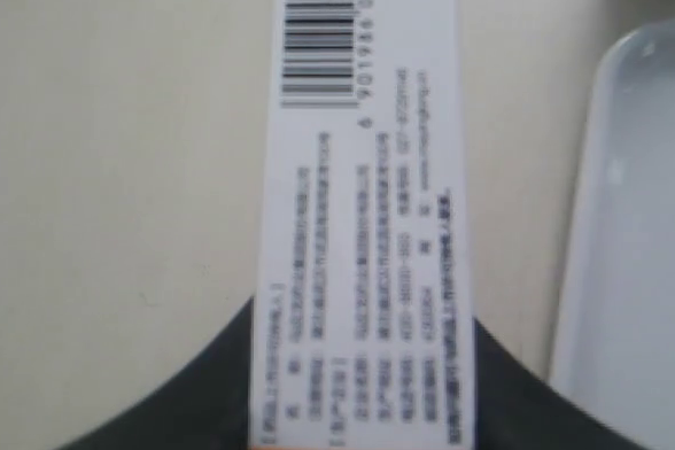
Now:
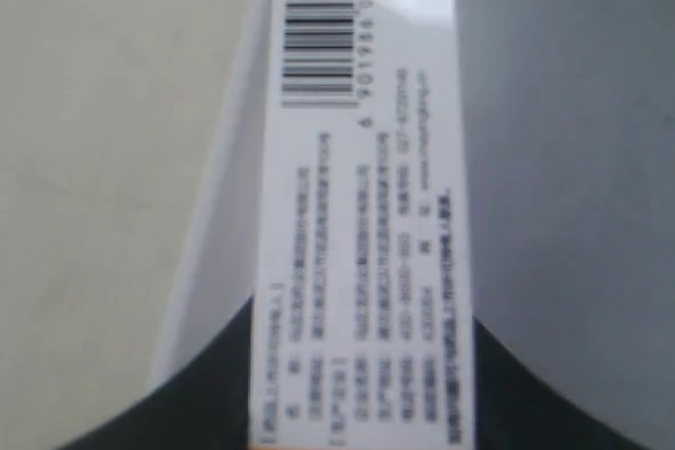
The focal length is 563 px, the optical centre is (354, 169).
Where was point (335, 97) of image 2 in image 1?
moved
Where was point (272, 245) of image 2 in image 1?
moved
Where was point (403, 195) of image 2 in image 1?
moved
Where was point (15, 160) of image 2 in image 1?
hidden
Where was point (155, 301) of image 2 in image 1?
hidden
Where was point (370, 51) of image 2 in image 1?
moved
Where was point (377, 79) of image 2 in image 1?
moved
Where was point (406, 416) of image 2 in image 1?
moved
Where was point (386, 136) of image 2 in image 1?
moved
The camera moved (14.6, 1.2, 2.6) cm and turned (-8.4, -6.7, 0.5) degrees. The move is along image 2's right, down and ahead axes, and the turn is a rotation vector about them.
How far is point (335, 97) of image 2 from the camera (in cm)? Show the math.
In image 1: it moved, so can't triangulate
Estimated depth ≈ 7.9 cm
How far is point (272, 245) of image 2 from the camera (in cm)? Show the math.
In image 1: it moved, so can't triangulate
Estimated depth ≈ 7.3 cm
